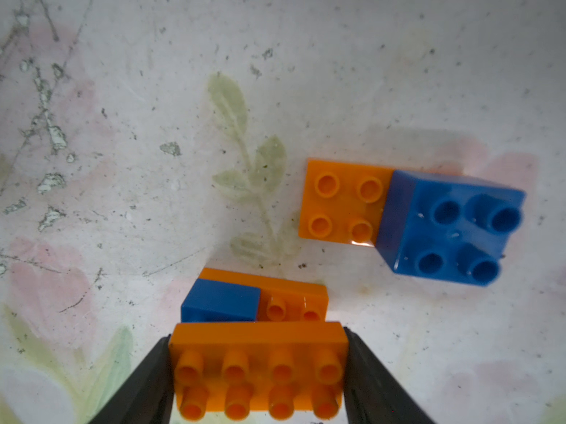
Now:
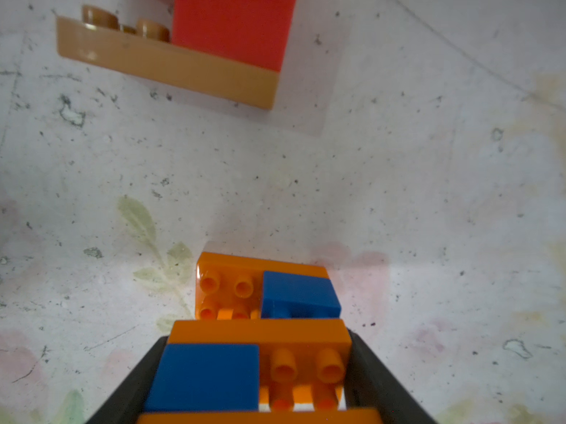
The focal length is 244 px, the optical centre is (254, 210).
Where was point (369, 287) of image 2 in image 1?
hidden
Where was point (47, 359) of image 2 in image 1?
[100, 284]
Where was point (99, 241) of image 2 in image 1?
[180, 134]
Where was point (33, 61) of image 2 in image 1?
out of view
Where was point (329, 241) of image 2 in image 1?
[462, 136]
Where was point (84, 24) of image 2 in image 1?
out of view
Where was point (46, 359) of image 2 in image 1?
[100, 285]
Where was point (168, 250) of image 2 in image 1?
[258, 146]
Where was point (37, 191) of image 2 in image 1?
[119, 68]
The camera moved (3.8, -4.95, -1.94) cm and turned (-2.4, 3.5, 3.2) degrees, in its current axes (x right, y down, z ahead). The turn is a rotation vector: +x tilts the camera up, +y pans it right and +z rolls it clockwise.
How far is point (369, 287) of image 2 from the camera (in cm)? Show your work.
Match in image 1: hidden, so can't triangulate
Depth by eye: about 12.6 cm
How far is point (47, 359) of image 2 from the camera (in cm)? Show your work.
Match in image 1: (100, 284)
Lens distortion: small, but non-square pixels can throw off triangulation
Depth by eye: about 15.6 cm
